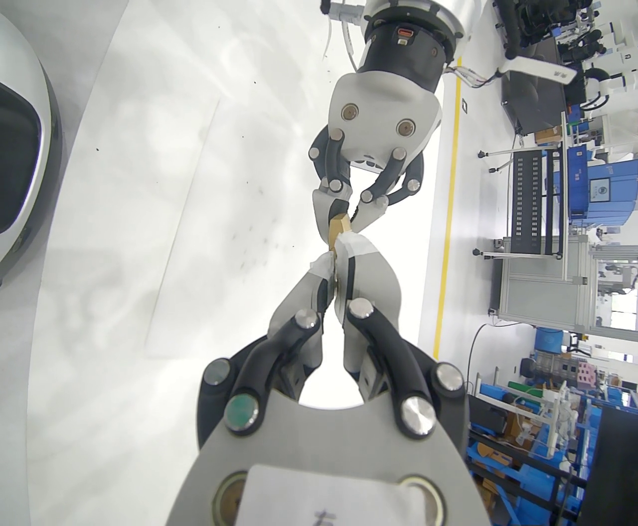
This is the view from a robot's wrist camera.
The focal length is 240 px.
- measured distance the point at (485,297) to the point at (478,270) (mm): 412
- the point at (478,270) z-depth (mm): 2573
- the point at (295,218) depth value (mm): 329
